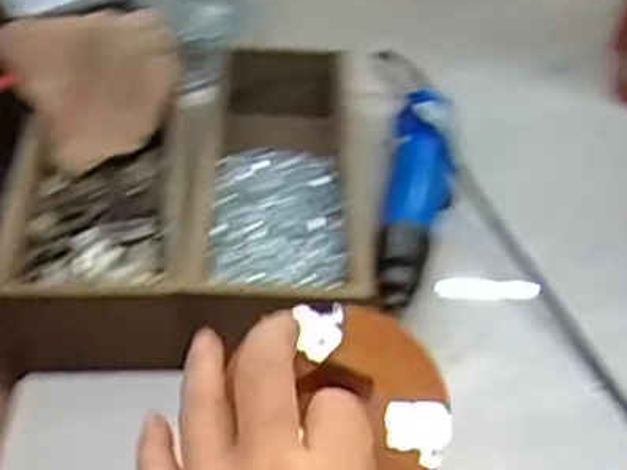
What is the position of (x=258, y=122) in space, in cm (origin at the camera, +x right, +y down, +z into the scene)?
(-4.4, -9.1, 70.7)

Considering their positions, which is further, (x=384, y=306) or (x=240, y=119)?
(x=240, y=119)

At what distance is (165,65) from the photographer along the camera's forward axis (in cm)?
62.2

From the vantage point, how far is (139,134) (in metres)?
0.593

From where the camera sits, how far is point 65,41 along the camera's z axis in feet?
1.988

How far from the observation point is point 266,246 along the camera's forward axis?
0.559 metres

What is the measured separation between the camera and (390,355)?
0.319 m

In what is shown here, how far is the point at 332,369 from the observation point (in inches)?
12.53

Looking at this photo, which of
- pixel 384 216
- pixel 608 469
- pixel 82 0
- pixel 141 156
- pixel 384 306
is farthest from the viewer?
pixel 384 216

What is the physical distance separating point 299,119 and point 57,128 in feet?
0.657

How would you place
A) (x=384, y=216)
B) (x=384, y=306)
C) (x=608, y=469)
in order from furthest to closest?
(x=384, y=216) > (x=384, y=306) > (x=608, y=469)

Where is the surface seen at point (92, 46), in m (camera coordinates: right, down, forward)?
(-0.156, -0.134, 0.618)

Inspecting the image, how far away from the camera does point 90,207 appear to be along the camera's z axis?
56.7 cm

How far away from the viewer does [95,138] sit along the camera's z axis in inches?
23.47

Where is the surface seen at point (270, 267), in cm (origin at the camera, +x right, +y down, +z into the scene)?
(-2.6, 2.0, 54.4)

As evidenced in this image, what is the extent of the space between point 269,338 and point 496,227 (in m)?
0.370

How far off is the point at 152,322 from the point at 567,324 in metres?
0.253

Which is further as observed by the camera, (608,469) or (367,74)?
(367,74)

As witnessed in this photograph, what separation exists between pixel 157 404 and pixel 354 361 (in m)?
0.191

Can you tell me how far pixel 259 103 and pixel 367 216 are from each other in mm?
131

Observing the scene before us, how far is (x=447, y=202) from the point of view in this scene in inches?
24.61

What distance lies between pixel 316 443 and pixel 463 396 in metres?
0.258
